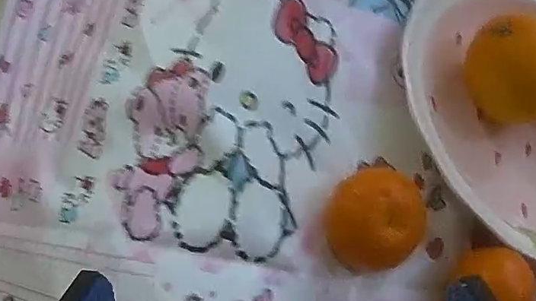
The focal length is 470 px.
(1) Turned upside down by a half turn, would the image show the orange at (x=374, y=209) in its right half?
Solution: no
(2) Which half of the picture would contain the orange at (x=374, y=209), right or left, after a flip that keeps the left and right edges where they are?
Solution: right
